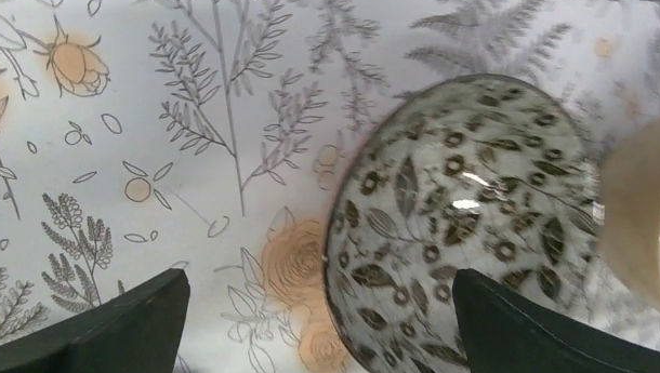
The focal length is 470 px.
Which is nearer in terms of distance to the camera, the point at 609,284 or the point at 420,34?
the point at 420,34

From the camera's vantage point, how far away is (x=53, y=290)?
17.0 cm

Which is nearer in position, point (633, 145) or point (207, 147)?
point (207, 147)

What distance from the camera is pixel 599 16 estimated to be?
241mm

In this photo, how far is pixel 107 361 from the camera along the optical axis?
92 mm

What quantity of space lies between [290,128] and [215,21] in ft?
0.16

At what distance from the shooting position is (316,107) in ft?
0.64

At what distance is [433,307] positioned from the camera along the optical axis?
205mm

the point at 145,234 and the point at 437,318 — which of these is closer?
the point at 145,234

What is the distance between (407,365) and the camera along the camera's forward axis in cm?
17.4

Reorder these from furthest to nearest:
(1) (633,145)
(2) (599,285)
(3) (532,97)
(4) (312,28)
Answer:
1. (2) (599,285)
2. (1) (633,145)
3. (4) (312,28)
4. (3) (532,97)

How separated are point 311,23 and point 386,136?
0.06 metres

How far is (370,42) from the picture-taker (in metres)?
0.20

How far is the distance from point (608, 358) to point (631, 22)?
0.24 metres

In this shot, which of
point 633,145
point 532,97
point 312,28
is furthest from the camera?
point 633,145

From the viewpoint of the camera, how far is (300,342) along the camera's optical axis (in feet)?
0.68

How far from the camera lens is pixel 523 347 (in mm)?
96

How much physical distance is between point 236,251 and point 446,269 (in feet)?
0.32

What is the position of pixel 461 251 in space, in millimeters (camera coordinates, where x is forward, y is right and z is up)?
(214, 61, -30)

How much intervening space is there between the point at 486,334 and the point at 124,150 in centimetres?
13.8

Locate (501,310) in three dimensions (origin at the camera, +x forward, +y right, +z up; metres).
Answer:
(0.108, 0.041, -0.029)

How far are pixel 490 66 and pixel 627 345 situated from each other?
0.16m

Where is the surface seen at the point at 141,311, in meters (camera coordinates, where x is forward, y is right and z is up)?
(0.108, -0.045, -0.030)
